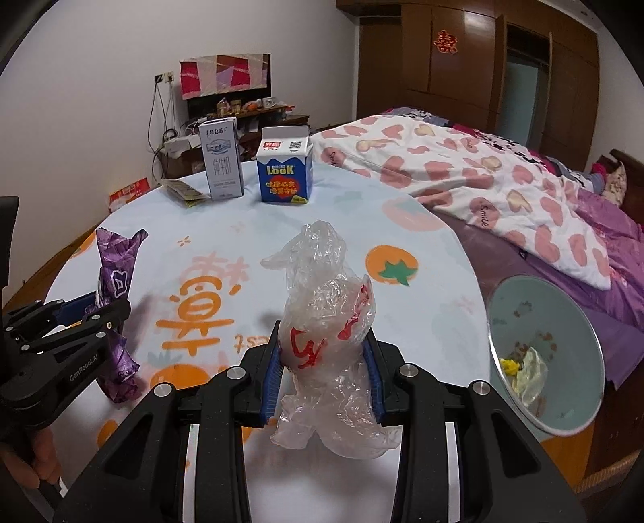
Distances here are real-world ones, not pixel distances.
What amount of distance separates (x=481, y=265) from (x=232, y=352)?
73.5 centimetres

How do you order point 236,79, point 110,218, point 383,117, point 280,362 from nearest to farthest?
point 280,362 → point 110,218 → point 383,117 → point 236,79

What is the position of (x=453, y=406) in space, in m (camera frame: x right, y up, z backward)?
(0.043, -0.046, -0.061)

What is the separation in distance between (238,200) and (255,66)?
2259mm

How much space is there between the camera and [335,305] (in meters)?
0.096

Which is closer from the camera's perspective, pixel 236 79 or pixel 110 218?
pixel 110 218

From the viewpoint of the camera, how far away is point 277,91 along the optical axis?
7.332 feet

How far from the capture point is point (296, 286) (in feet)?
0.326

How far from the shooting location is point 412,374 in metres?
0.072

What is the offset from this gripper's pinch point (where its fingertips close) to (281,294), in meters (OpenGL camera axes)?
(-0.035, 0.009, -0.096)

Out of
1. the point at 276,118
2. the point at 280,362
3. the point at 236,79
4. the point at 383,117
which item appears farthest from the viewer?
the point at 276,118

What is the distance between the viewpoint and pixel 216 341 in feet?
0.607

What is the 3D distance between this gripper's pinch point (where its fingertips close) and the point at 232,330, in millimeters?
99

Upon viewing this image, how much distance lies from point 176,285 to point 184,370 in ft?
0.335

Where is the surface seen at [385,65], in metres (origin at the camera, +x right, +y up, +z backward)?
(1.012, 2.985, -2.757)

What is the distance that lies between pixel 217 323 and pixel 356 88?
438.1 centimetres

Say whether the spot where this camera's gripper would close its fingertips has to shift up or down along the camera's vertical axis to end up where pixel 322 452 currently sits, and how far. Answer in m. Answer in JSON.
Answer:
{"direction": "down", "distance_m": 0.077}

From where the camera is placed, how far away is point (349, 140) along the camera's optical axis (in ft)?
2.833

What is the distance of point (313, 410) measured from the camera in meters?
0.098

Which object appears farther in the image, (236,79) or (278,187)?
(236,79)

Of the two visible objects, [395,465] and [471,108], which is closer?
[395,465]

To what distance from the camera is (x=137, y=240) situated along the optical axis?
17.2 cm

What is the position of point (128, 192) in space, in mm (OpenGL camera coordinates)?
(-1382, 520, -1361)

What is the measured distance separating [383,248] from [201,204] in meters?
0.287

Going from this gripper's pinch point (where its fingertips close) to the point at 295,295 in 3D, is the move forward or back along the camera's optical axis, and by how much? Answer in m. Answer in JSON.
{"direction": "back", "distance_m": 0.032}

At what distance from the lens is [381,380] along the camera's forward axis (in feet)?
0.243

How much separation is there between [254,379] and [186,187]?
41.3cm
